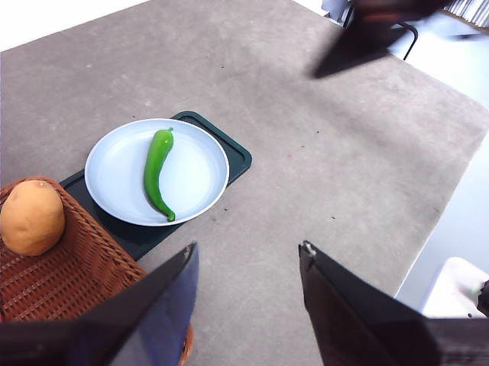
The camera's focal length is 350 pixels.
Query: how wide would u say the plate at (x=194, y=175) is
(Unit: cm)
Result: 19.8 centimeters
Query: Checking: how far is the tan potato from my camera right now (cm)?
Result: 37.0 centimeters
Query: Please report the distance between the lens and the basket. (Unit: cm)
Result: 41.3 centimeters
